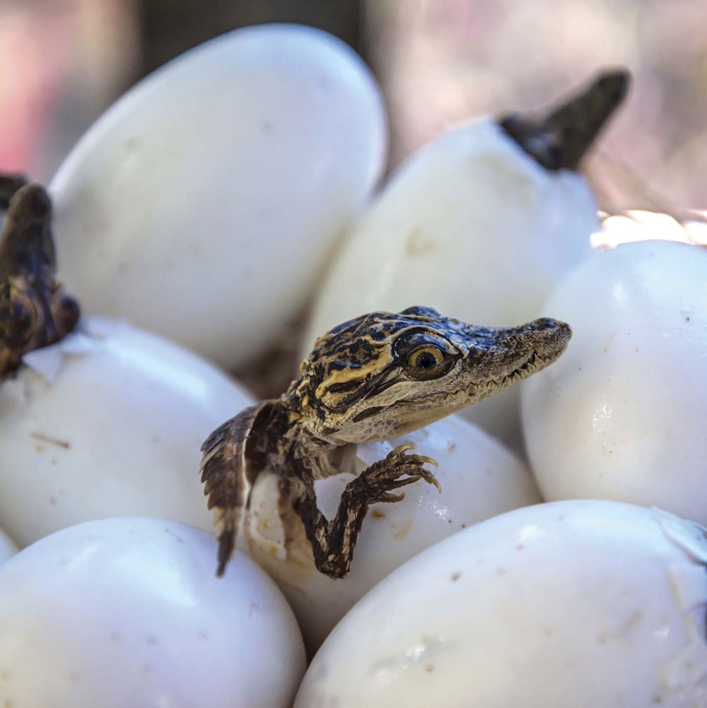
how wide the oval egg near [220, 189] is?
2.0 inches

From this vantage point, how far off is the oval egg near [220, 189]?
9.7 inches

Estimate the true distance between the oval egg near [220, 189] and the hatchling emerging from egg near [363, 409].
3.3 inches

